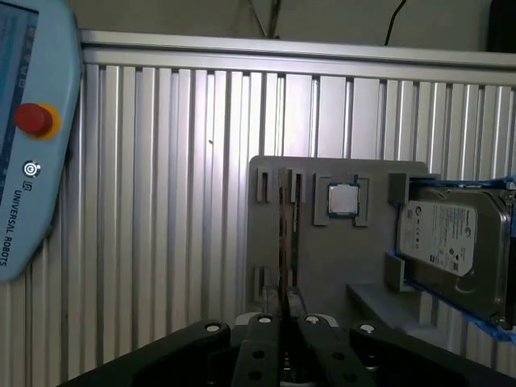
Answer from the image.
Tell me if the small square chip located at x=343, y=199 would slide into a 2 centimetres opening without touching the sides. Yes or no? no
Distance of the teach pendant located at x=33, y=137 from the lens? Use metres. 0.316
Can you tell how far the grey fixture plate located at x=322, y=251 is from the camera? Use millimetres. 362
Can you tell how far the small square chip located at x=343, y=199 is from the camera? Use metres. 0.349
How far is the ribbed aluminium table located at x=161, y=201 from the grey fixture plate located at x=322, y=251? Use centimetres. 19.1
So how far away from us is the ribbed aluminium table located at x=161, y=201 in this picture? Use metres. 0.359
